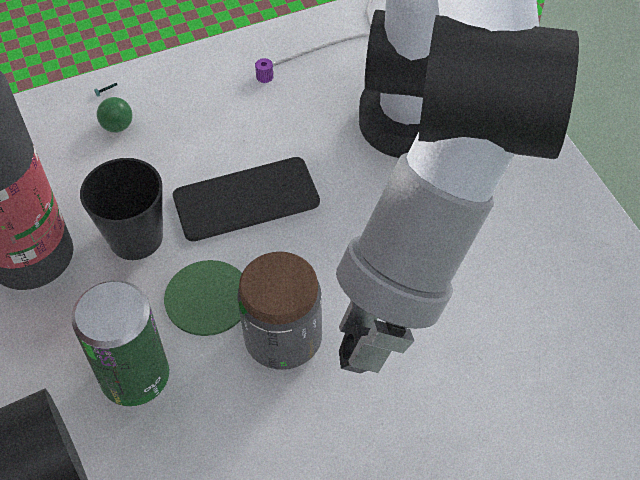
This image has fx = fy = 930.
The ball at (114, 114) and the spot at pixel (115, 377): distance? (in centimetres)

34.2

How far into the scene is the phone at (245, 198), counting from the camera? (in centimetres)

99.0

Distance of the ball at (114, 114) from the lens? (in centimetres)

102.7

